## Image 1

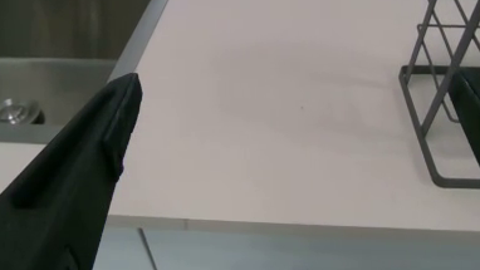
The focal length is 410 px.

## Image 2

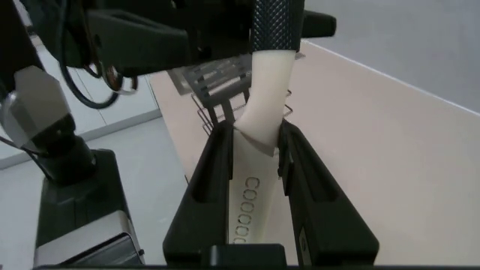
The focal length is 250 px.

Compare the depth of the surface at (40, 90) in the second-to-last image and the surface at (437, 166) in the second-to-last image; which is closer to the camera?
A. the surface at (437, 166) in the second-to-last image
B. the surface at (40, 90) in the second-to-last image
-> A
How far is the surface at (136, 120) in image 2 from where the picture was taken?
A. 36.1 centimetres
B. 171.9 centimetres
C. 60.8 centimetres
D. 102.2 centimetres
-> B
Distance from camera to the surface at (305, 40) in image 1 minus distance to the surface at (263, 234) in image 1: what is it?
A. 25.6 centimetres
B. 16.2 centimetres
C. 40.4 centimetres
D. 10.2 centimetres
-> B
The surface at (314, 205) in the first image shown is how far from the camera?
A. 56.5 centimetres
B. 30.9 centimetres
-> B
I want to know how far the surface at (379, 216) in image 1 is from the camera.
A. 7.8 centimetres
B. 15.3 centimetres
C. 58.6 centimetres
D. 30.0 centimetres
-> D
